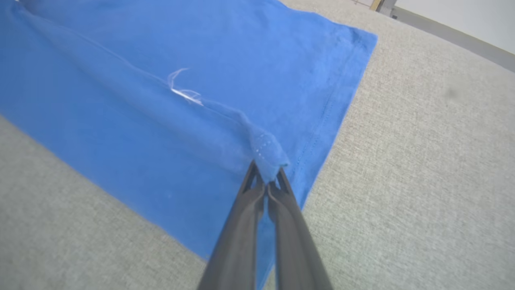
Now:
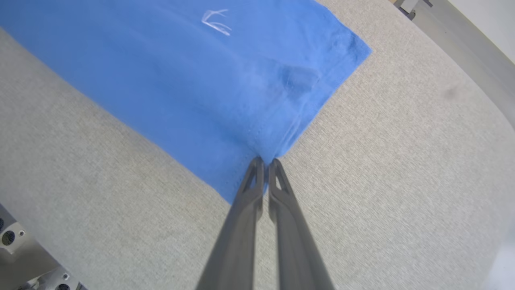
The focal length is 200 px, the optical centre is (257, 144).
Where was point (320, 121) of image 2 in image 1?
[350, 137]
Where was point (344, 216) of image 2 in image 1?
[432, 262]
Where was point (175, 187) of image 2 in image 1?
[173, 273]
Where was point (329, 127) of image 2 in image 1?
[364, 140]
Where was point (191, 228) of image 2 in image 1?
out of view
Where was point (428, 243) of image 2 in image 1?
out of view
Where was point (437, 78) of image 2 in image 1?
[458, 63]
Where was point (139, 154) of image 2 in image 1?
[119, 233]
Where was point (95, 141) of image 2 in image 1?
[60, 226]
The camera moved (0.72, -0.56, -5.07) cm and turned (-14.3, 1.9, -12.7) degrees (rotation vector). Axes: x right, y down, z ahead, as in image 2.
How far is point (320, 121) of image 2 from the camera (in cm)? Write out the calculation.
Match in image 1: (350, 137)
Lens distortion: small
Corrected for the turn = (350, 137) rotated by (14.3, -1.9, 12.7) degrees = (349, 107)
Disparity in x = 349 − 320 = 29 px
Pixels from centre = 349 − 257 = 92 px
Depth = (focal length × move right − pixels from centre × move ahead) ÷ disparity = (200 × 0.72 − 92 × (-5.07)) ÷ 29 = (144 − (-466.44)) ÷ 29 = 610.44 ÷ 29 = 21.0 cm
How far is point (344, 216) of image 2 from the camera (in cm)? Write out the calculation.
Match in image 1: (432, 262)
Lens distortion: too large to triangulate
Depth by eye ≈ 19.6 cm
